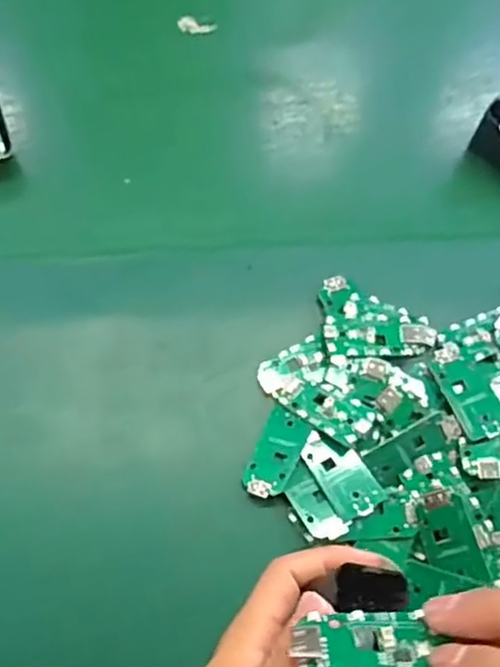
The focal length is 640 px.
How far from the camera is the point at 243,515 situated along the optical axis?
0.406m

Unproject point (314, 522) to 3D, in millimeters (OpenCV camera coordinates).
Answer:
(39, 118, 384)

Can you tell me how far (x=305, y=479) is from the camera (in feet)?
1.305

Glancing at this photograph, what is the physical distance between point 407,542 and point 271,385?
0.131m

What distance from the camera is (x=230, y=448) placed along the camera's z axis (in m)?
0.416

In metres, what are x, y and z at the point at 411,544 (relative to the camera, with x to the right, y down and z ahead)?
(0.100, 0.132, 0.391)

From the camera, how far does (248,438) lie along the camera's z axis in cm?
41.7

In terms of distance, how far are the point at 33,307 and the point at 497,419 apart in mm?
355

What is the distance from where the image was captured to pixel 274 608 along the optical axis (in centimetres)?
25.2

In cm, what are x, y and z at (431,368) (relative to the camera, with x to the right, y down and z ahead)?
(11.8, 2.7, 43.5)

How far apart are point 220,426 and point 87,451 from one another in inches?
3.67

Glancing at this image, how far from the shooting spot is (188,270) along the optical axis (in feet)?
1.775

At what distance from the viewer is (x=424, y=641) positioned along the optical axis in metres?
0.212

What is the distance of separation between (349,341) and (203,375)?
0.330 ft

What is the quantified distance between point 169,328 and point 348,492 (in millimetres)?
160

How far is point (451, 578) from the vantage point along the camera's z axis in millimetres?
380

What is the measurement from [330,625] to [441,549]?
192 millimetres

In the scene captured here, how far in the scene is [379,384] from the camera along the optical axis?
425 millimetres
